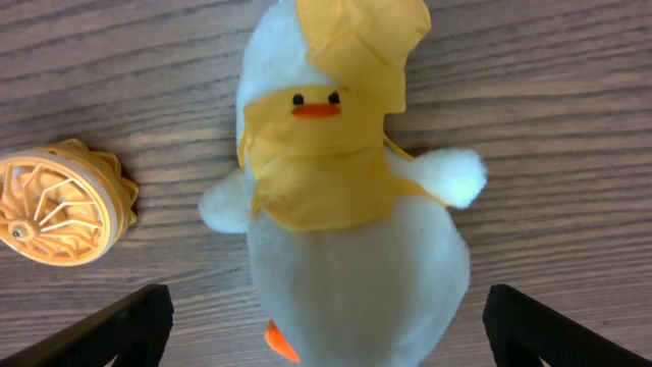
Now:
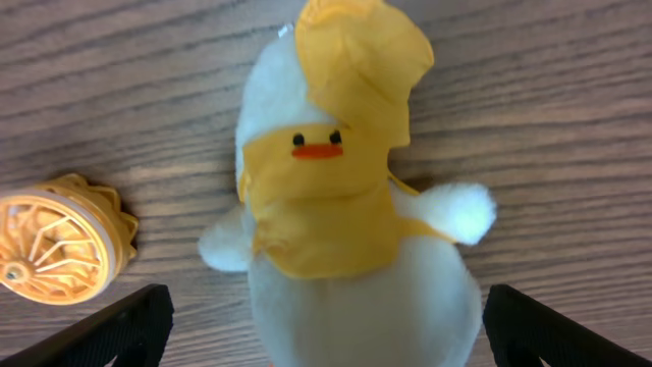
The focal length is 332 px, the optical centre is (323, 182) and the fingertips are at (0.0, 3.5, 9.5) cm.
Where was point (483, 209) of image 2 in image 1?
[474, 173]
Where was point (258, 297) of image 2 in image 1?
[256, 253]
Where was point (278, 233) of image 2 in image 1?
[277, 190]
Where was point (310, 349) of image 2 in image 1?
[307, 295]
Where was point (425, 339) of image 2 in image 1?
[416, 292]
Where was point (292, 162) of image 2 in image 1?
[292, 121]
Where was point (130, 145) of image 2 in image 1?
[131, 111]
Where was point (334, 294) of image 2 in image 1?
[331, 244]
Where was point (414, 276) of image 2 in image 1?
[406, 231]
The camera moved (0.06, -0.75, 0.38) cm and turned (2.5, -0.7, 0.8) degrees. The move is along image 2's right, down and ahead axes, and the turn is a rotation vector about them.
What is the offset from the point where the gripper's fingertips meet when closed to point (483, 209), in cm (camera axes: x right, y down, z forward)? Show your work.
Match in image 1: (474, 173)
Lens distortion: small
Without the rotation = (474, 173) rotated by (-2.5, 0.7, -0.8) degrees = (479, 185)
Disparity in y = 185 - 209 = -24 px
Pixels from centre = 185 - 182 = 3 px
Depth = (focal length × move down - pixels from centre × move ahead) / disparity = (332 × (-0.75) - 3 × 0.38) / (-24) = (-249 - 1.14) / (-24) = -250.14 / (-24) = 10.4 cm
Right of the camera = (x - centre x) × depth / focal length = (483 - 323) × 10.4 / 332 = 5.0 cm
Down from the camera = (y - centre y) × depth / focal length = (209 - 182) × 10.4 / 332 = 0.8 cm
Offset = (right, down, depth) - fingertips = (5.0, 0.8, 10.4) - (0.0, 3.5, 9.5) = (5.0, -2.7, 0.9) cm
If I closed now, would that point be between the fingertips? no
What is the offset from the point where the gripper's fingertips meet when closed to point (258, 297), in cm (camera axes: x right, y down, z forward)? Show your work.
Match in image 1: (256, 253)
Lens distortion: small
Without the rotation = (256, 253) rotated by (-2.5, 0.7, -0.8) degrees = (261, 269)
Disparity in y = 269 - 297 = -28 px
Pixels from centre = 269 - 182 = 87 px
Depth = (focal length × move down - pixels from centre × move ahead) / disparity = (332 × (-0.75) - 87 × 0.38) / (-28) = (-249 - 33.06) / (-28) = -282.06 / (-28) = 10.1 cm
Right of the camera = (x - centre x) × depth / focal length = (258 - 323) × 10.1 / 332 = -2.0 cm
Down from the camera = (y - centre y) × depth / focal length = (297 - 182) × 10.1 / 332 = 3.5 cm
Offset = (right, down, depth) - fingertips = (-2.0, 3.5, 10.1) - (0.0, 3.5, 9.5) = (-2.0, 0.0, 0.6) cm
If I closed now, would that point be between the fingertips? maybe
